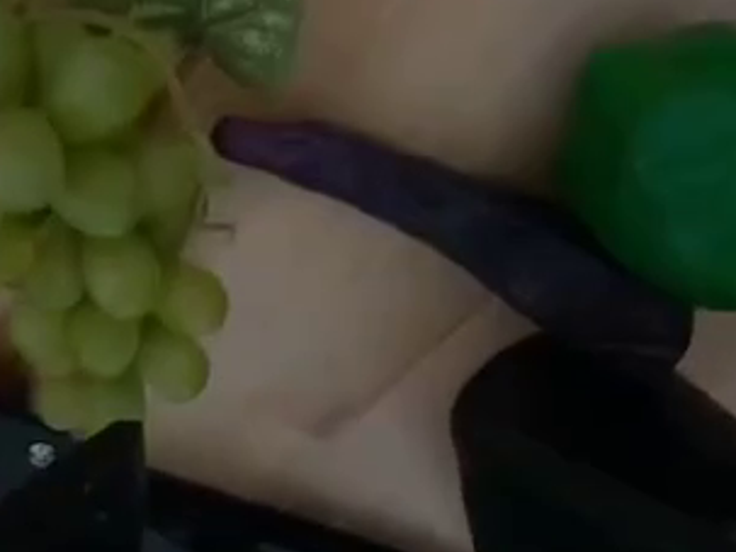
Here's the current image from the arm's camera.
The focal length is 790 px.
[request] What's the distance from my viewpoint to the spot at (479,273)? Answer in cm. Answer in JSON.
[reply] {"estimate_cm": 25.4}
[request] So is the eggplant at (436,212) further from the camera than 50 centimetres, would you say? Answer in JSON.
[reply] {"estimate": false}
[request] How far away does the spot at (722,54) sit from the point where this was shot? Answer in cm. Answer in JSON.
[reply] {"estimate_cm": 21.0}
[request] Work out how much farther the spot at (576,280) lies from the camera than the spot at (321,115) does. Answer in cm. Answer in JSON.
[reply] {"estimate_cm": 3.7}
